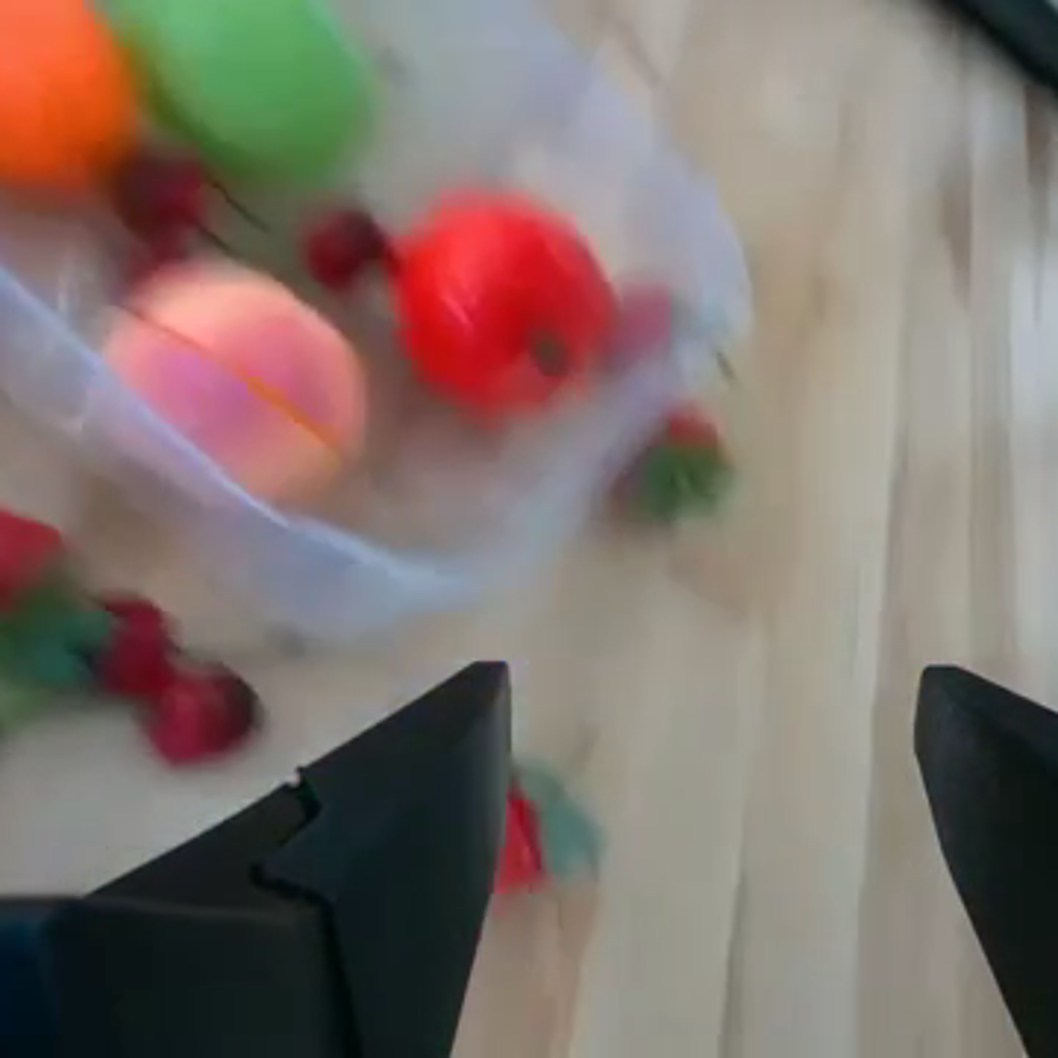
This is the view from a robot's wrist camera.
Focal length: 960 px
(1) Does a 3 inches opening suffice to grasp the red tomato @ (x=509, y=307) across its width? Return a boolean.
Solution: True
